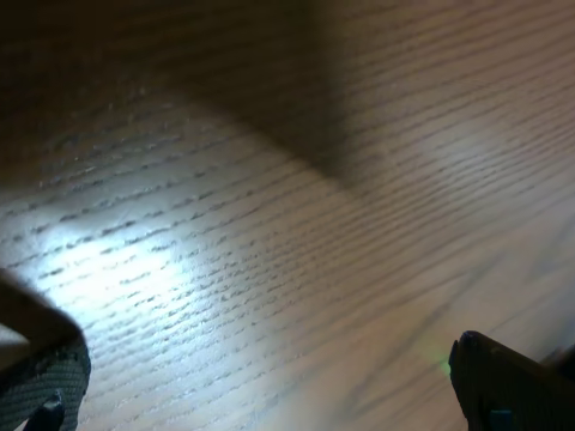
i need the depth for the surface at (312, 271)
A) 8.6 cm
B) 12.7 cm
B)
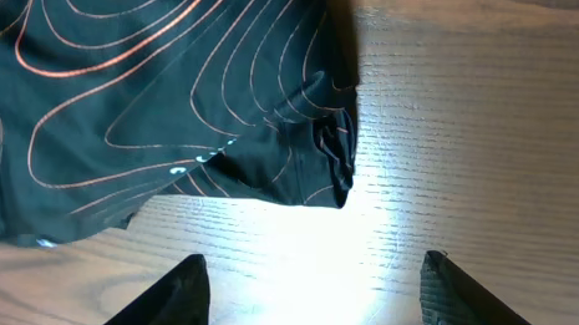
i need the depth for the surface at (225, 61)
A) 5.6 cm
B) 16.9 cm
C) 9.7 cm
B)
